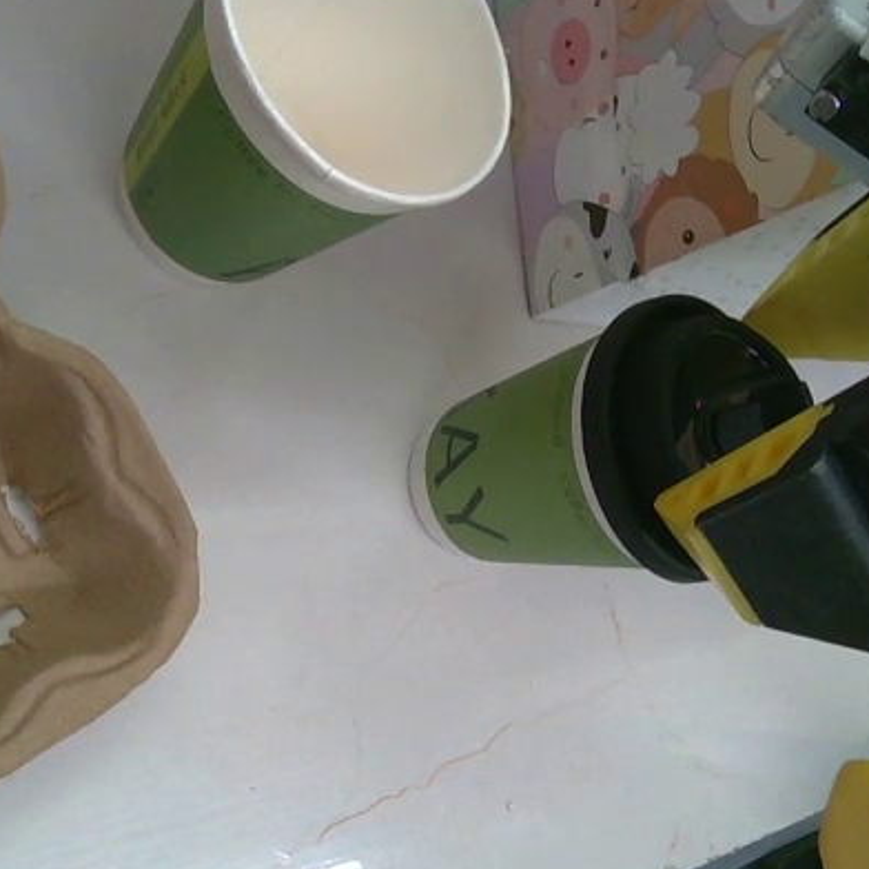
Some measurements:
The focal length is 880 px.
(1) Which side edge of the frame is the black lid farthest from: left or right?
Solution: Left
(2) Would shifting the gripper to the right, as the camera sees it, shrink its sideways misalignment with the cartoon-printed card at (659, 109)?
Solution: Yes
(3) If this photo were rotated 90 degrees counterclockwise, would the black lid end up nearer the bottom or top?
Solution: Top
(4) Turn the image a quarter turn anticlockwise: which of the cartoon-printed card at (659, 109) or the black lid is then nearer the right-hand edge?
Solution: The black lid
